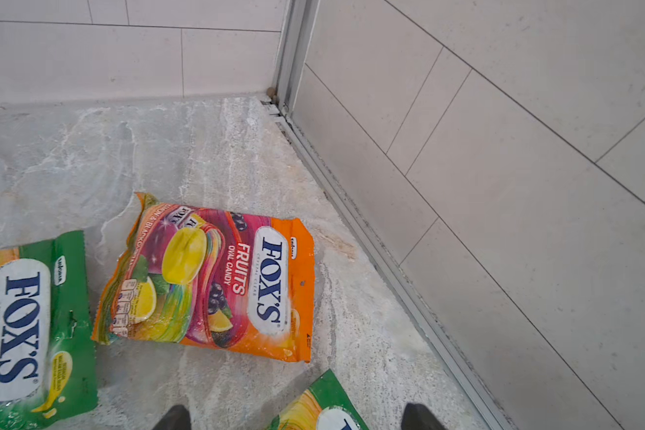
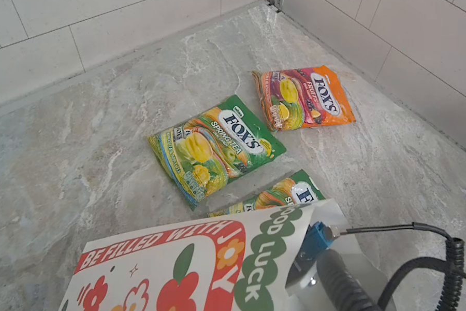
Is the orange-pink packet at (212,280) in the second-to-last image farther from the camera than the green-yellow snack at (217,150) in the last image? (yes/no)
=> no
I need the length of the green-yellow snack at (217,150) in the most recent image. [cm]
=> 16.3
